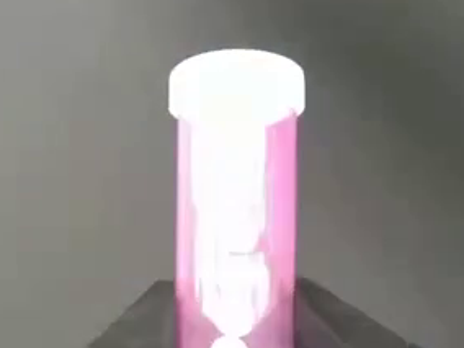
What's your best estimate of how long the white round cap at x=236, y=85 is in millimeters?
=> 26 millimetres
